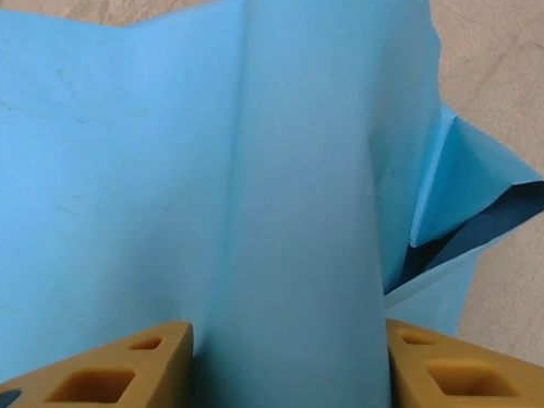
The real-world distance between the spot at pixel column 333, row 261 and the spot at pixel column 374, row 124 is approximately 3 cm.
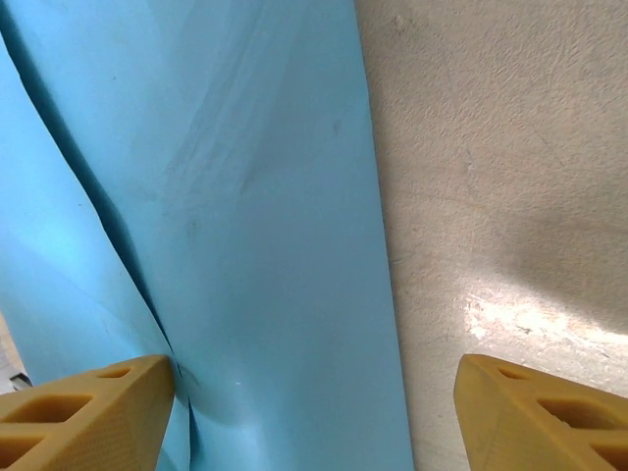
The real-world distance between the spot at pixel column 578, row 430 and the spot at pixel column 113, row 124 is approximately 12 cm.
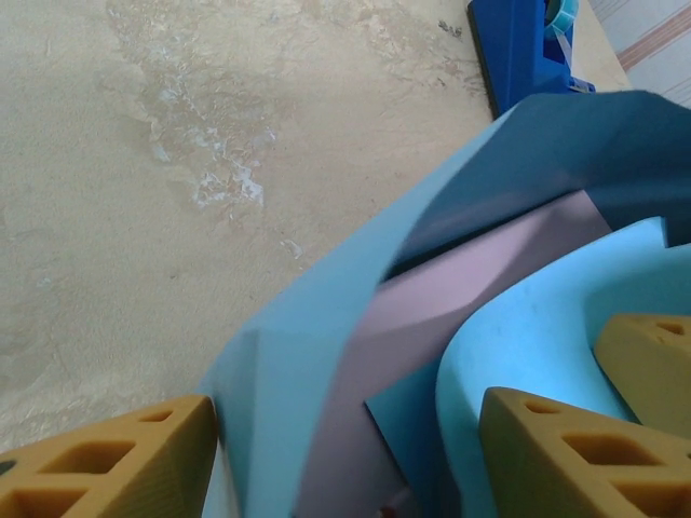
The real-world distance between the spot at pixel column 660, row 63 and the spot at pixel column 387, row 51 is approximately 49 cm.
